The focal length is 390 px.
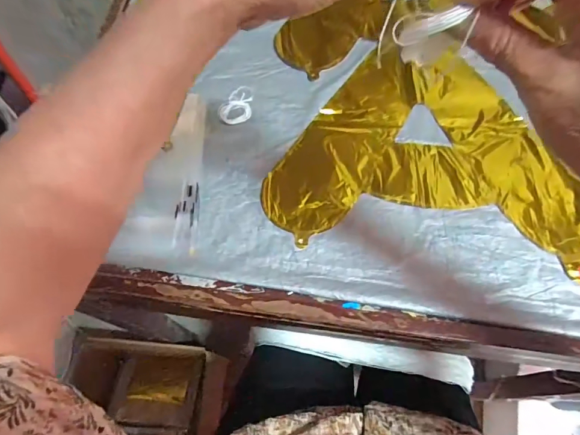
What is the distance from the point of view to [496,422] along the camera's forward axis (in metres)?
0.936

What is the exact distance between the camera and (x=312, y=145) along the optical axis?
1.731ft

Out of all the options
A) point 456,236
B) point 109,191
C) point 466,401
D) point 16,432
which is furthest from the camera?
point 466,401

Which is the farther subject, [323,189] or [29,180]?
[323,189]

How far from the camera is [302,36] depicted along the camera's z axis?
612 mm

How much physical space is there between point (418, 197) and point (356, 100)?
165 mm

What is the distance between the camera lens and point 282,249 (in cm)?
45.7

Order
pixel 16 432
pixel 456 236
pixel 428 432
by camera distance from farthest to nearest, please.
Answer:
1. pixel 456 236
2. pixel 428 432
3. pixel 16 432

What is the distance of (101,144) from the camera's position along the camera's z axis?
185 mm

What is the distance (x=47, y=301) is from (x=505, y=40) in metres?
0.286

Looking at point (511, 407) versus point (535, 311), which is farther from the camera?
point (511, 407)

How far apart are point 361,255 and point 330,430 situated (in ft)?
0.631

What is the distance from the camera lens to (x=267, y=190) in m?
0.491

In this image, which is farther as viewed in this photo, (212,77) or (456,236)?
(212,77)

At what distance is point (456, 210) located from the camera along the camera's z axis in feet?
1.609

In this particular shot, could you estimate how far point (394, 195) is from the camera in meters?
0.498

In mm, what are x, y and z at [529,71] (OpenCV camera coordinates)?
(119, -72, 207)

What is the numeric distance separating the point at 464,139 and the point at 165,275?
0.418 metres

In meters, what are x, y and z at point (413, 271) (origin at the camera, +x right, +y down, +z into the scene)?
(0.142, 0.064, 0.451)

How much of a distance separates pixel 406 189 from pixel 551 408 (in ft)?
2.507

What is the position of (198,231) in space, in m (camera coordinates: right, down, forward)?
(-0.110, 0.018, 0.463)

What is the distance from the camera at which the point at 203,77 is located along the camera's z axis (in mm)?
578

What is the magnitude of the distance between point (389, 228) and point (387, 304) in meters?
0.098
